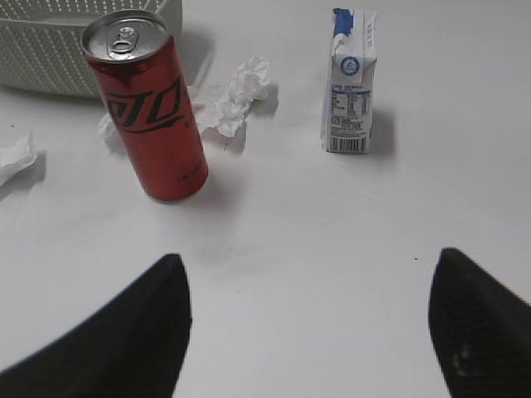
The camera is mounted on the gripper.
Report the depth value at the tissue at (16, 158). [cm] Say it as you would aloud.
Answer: forty centimetres
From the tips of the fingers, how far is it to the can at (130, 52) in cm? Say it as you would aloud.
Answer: twenty-three centimetres
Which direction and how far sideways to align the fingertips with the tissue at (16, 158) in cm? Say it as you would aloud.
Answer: twenty-four centimetres left
